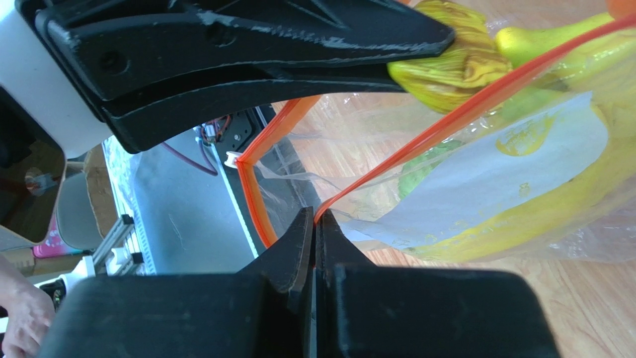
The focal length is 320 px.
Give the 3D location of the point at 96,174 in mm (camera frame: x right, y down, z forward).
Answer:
(-924, -15, 1350)

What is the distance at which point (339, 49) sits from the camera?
4.36 inches

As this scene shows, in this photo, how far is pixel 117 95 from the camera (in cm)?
10.3

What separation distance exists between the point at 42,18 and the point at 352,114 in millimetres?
368

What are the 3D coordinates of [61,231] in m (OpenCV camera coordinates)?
(-1.057, 0.227, 1.329)

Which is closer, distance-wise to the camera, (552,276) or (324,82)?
(324,82)

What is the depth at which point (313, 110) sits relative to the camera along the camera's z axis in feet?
1.549

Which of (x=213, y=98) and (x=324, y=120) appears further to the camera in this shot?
(x=324, y=120)

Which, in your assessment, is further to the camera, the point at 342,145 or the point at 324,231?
the point at 342,145

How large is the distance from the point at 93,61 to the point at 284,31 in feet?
0.189

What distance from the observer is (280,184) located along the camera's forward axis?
1.593 ft

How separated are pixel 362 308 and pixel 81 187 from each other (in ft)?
5.470

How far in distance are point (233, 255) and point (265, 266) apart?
52.2cm

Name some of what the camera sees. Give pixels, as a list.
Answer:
- zipper [447, 123]

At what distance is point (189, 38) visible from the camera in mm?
99

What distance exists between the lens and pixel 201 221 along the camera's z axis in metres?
0.639

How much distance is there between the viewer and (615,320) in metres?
0.265

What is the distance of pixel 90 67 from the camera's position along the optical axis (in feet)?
0.300
